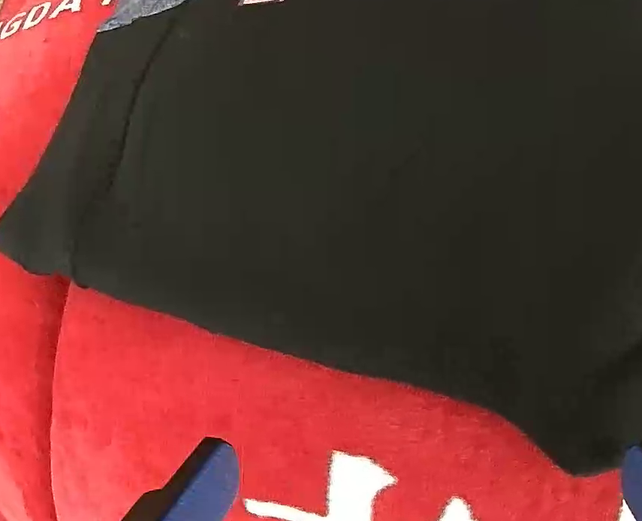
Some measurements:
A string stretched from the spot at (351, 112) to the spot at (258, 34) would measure 6.8 centimeters.
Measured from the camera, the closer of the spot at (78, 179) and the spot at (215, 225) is the spot at (215, 225).
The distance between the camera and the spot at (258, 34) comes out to 19.2 centimeters.
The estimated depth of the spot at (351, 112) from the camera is 16.5 centimeters.
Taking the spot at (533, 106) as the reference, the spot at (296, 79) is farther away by 3.4 centimeters.
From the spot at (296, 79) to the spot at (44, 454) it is 24.7 centimeters.
